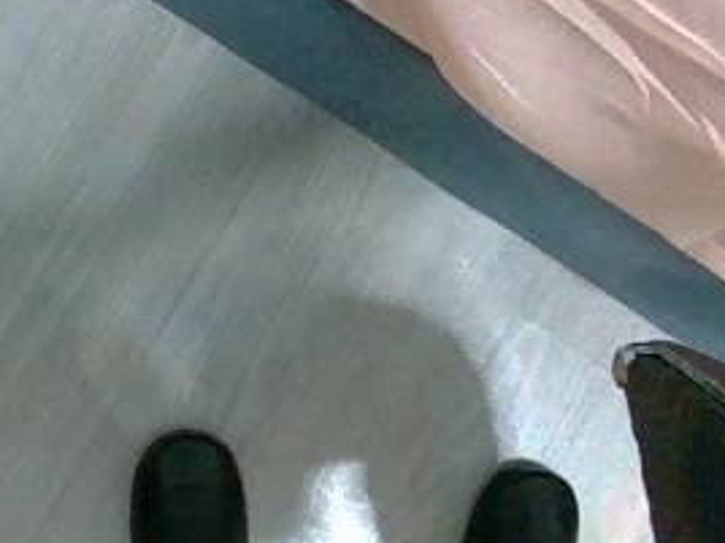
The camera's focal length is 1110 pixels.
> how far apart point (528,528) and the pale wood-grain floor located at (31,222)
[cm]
33.8 centimeters.
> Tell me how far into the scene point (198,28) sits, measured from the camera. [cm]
63.4 centimeters.
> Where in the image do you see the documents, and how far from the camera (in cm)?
I can't see the documents here.
